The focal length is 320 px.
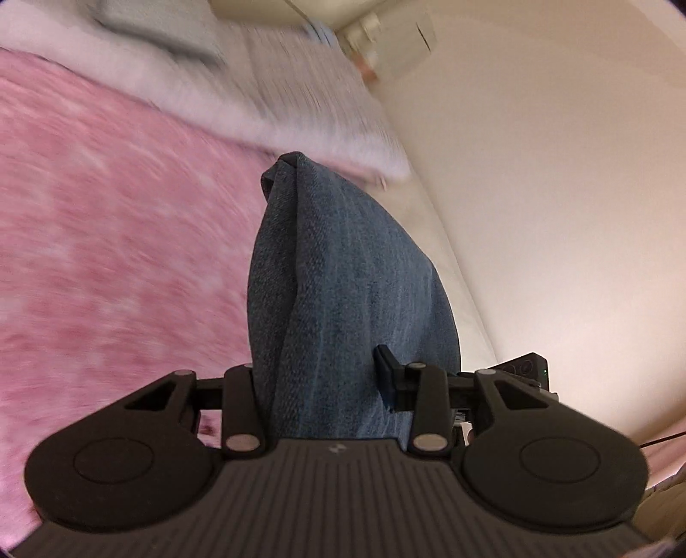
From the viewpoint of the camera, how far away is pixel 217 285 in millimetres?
569

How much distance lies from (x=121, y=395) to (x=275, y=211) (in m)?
0.374

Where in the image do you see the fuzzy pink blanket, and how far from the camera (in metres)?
[107,257], 0.398 metres

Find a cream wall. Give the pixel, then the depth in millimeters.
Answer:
(535, 193), 1093 millimeters

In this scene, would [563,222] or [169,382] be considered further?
[563,222]

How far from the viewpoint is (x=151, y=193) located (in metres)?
0.515

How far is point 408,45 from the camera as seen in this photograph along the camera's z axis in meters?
1.522

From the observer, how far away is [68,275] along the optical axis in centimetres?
32.9

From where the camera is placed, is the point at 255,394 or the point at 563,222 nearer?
the point at 255,394

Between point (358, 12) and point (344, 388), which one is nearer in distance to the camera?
point (344, 388)

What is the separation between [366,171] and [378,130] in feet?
0.507

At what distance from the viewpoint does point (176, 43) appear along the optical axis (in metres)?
0.543

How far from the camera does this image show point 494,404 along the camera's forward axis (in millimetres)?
71

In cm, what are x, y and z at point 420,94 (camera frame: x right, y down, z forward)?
(43.3, -95.1, 144.5)

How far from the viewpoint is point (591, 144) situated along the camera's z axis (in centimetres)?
95.3

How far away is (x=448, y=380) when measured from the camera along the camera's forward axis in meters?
0.095

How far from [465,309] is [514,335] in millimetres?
249

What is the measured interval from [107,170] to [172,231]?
0.176 m

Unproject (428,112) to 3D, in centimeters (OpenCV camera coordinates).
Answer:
(45.6, -81.7, 140.6)
